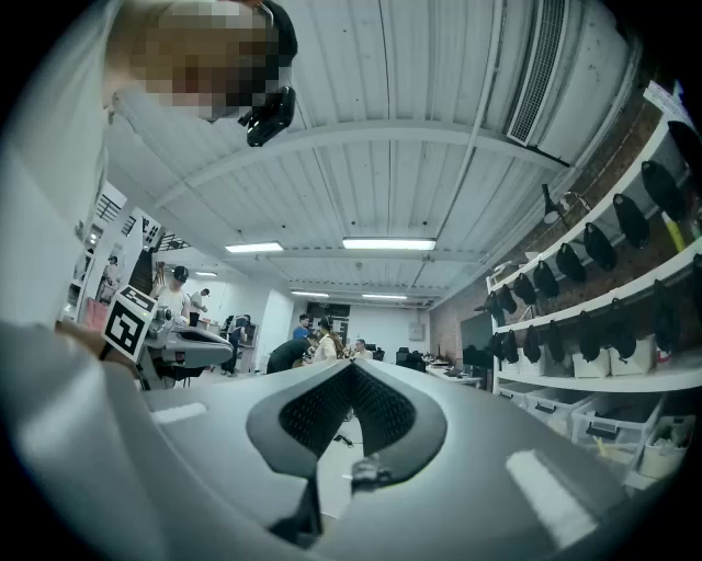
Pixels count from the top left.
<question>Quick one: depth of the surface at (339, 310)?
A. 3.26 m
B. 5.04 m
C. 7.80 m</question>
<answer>B</answer>
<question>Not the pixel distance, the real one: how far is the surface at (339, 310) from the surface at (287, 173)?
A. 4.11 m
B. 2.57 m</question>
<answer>A</answer>
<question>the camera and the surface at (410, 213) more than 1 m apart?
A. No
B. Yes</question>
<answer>B</answer>
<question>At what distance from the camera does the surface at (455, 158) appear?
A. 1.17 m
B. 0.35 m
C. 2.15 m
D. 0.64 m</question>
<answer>A</answer>
